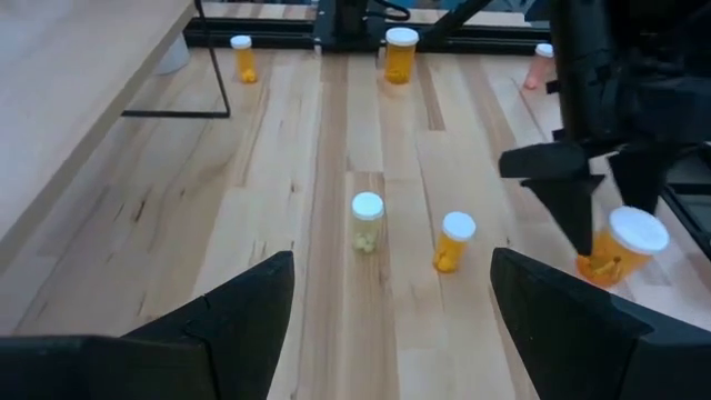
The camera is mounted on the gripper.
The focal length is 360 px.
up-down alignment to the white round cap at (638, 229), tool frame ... down 6 cm
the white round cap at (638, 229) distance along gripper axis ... 17 cm
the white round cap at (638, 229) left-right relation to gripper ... right
